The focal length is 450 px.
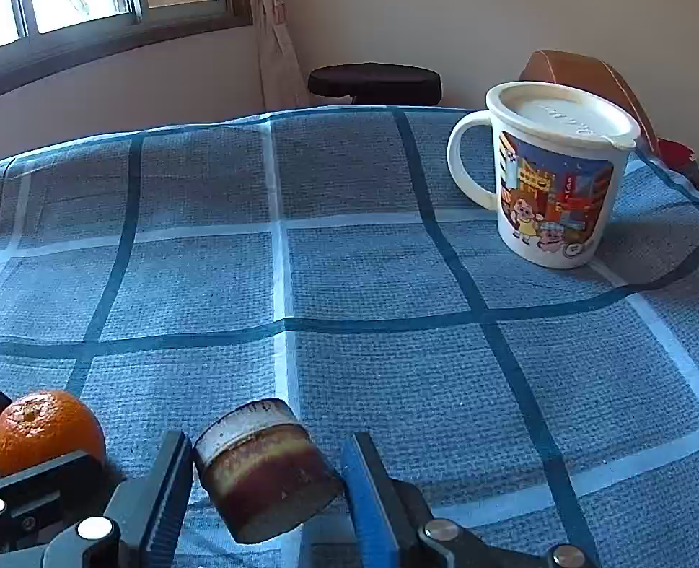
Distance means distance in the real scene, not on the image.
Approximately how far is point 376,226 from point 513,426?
0.544 feet

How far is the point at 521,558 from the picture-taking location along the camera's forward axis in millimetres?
71

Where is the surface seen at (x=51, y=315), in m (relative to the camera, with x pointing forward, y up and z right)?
(0.216, -0.015, -0.172)

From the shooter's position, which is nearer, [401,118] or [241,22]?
[401,118]

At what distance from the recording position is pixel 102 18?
122.7 cm

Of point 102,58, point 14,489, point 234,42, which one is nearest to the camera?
point 14,489

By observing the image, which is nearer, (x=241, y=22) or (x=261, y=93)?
(x=241, y=22)

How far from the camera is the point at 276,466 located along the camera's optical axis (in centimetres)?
10.0

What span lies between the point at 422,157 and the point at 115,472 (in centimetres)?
28.0

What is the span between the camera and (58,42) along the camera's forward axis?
1084 millimetres

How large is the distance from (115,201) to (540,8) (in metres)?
2.22

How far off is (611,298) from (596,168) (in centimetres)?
7.5

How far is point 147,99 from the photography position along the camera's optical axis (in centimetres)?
147.4

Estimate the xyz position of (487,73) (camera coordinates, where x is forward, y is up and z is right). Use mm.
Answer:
(2002, 1065, 737)

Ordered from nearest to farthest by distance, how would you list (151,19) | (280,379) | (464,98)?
(280,379), (151,19), (464,98)

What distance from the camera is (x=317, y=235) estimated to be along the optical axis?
28.3cm

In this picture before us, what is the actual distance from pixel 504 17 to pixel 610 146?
212.6 centimetres

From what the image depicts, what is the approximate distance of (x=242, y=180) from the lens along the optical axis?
0.30 metres

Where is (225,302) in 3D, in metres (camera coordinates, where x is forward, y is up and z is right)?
(0.226, -0.010, -0.065)

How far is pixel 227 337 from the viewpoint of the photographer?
20.5cm

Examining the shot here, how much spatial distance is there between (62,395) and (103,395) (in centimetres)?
4.1

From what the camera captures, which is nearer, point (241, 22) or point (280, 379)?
point (280, 379)

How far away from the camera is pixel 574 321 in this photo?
22.2 cm
